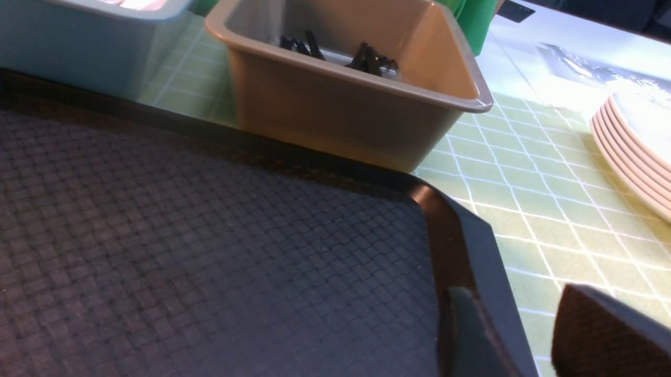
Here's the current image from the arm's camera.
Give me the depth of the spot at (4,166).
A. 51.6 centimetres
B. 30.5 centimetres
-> B
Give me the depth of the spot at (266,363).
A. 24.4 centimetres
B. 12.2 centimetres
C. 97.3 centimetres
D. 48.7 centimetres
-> A
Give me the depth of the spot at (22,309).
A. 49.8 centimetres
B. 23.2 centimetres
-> B
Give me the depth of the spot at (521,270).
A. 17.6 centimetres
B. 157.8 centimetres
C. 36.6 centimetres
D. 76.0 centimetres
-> C
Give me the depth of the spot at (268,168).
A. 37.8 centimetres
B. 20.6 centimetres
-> A
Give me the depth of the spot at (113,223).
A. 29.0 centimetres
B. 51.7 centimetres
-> A
